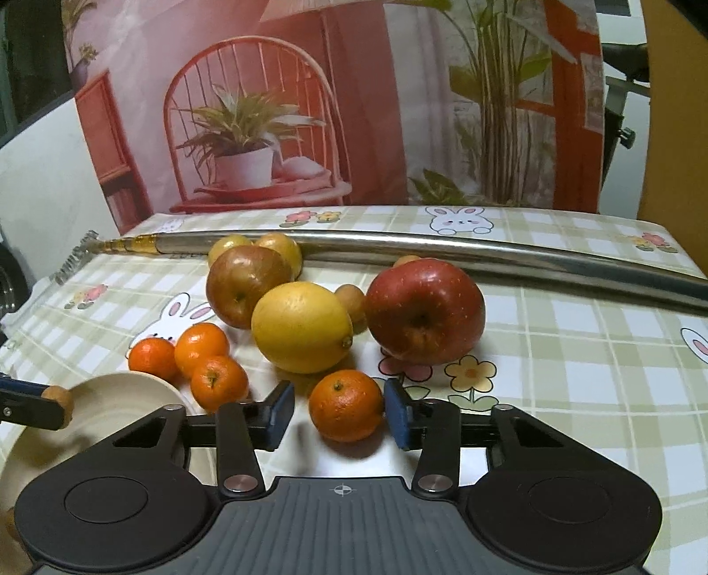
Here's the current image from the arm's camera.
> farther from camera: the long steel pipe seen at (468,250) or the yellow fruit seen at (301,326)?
the long steel pipe
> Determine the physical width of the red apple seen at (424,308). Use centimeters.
roughly 6.8cm
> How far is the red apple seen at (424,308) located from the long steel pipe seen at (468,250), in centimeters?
roughly 10.8cm
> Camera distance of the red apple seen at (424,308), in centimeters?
roughly 17.3cm
